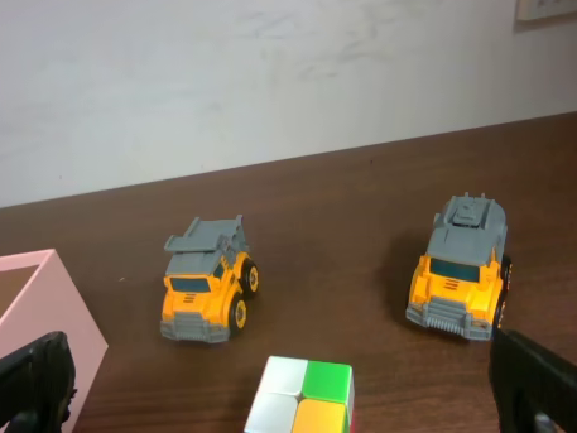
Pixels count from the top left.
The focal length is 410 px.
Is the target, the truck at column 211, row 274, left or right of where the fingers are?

Left

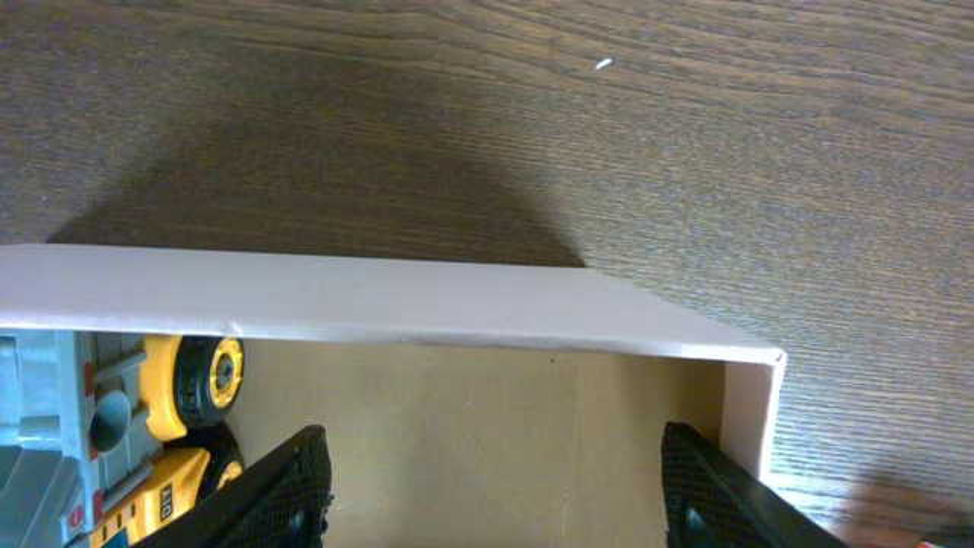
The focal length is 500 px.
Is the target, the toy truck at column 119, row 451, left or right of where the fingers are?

Left

